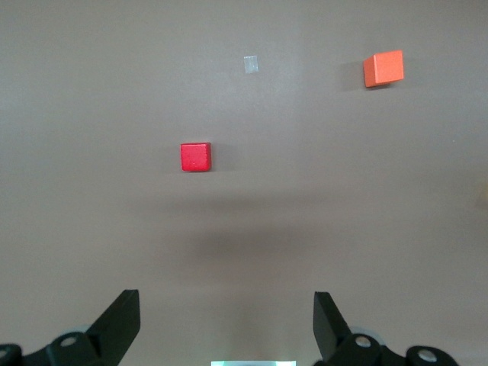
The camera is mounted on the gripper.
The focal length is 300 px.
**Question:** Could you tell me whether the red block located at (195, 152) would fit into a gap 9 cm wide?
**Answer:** yes

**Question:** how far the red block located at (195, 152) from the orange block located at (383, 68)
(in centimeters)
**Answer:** 36.1 cm

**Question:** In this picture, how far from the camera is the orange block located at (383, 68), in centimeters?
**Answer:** 50.7 cm

